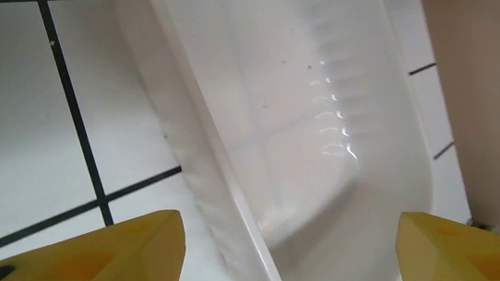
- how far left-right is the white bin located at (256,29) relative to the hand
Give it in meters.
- 0.022 meters left
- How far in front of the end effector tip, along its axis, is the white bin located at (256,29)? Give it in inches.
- 7.1 inches
